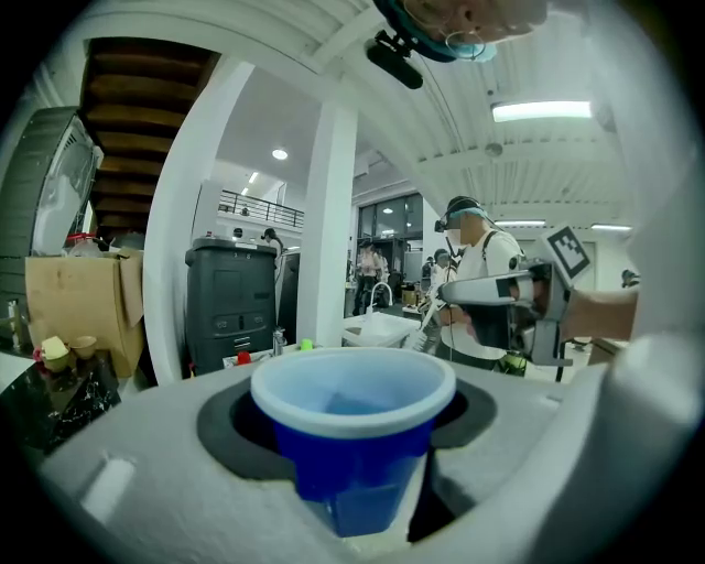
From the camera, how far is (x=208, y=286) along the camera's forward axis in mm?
748

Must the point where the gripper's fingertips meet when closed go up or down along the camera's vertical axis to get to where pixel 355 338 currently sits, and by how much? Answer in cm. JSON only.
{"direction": "down", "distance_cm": 35.6}

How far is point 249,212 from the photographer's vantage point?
469.0cm

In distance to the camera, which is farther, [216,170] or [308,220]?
[216,170]

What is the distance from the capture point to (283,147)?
368.0cm

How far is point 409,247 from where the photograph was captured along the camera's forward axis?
536.1 centimetres

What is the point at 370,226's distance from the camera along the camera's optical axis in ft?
20.886

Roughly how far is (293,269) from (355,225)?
5.301 m

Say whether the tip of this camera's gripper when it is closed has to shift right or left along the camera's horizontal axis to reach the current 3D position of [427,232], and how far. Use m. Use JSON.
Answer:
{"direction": "right", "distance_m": 2.169}

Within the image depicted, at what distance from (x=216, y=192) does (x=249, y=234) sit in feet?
12.142

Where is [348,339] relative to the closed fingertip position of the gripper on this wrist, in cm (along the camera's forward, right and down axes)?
(96.6, -3.5, 34.8)

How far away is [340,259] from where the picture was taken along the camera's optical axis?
996mm

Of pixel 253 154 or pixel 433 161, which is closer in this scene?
pixel 433 161

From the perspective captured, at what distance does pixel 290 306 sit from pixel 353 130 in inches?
58.91

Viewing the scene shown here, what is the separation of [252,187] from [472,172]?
623.8 cm

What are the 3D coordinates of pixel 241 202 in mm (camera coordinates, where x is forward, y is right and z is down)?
(4582, -3642, -2566)

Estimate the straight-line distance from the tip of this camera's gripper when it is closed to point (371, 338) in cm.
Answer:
109.9

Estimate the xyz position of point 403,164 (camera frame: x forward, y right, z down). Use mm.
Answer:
(1795, 640, -1451)

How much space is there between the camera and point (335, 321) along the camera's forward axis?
100.5cm

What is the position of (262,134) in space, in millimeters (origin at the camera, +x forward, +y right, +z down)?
(3141, -2309, -3735)

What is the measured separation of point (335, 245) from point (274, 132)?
4.478 meters

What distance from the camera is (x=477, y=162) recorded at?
65.09 inches

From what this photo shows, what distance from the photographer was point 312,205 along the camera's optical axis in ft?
3.359

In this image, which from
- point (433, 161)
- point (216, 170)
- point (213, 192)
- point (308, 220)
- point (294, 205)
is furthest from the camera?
point (294, 205)

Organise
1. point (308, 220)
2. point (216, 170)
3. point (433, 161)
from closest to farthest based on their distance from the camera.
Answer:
point (308, 220) < point (433, 161) < point (216, 170)

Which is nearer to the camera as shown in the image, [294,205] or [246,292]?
[246,292]

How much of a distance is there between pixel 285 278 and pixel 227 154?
5.459 m
